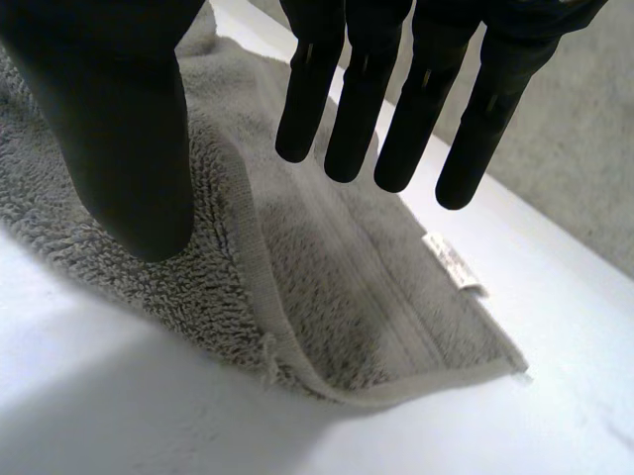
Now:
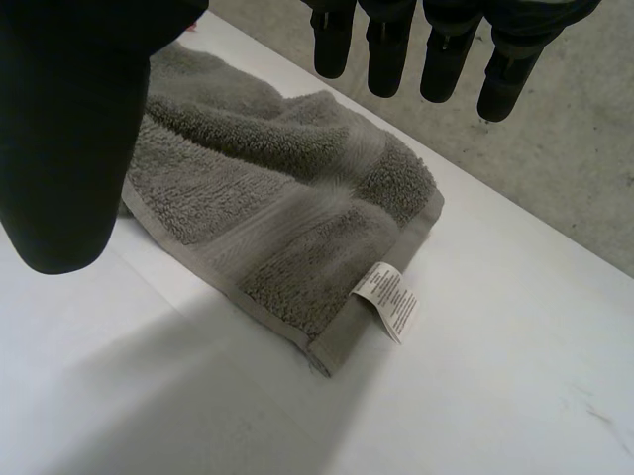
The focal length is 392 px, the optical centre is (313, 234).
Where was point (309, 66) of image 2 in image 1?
hidden
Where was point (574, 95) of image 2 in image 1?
[603, 92]
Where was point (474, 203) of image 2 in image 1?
[486, 198]
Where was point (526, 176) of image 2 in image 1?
[543, 176]
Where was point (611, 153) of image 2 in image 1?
out of view
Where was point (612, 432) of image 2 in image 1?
out of view
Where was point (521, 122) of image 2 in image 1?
[543, 118]
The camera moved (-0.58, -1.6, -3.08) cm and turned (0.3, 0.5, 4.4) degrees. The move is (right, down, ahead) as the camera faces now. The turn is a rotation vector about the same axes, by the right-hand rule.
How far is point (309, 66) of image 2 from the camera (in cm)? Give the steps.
Match in image 1: hidden, so can't triangulate
Estimated depth ≈ 69.9 cm
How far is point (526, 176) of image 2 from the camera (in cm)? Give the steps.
Match in image 1: (543, 176)
Lens distortion: small
With the camera's turn undone = (543, 176) rotated by (-0.3, -0.5, -4.4) degrees = (533, 161)
Shift in y = 161 - 176 = -15 px
Pixels from centre = 161 - 234 = -73 px
Depth = (focal length · move down - pixels from centre · move ahead) / shift = (392 · (-1.6) - (-73) · (-3.08)) / (-15) = (-627.2 - 224.84) / (-15) = -852.04 / (-15) = 56.8 cm
